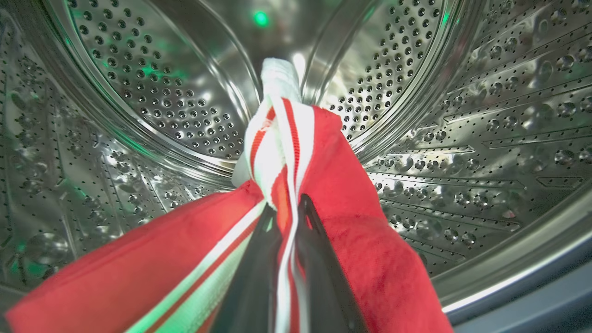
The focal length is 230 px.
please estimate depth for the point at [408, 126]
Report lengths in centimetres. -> 30.3 centimetres
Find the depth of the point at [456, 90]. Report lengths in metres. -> 0.266 metres
